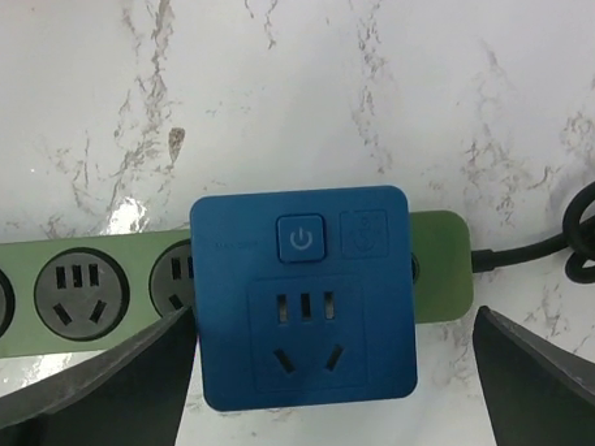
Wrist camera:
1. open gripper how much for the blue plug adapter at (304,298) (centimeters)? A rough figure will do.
6 cm
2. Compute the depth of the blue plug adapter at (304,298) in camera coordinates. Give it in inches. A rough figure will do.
6 in
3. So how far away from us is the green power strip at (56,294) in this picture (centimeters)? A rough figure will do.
20 cm
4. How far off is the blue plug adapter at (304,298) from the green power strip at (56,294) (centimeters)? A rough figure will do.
12 cm
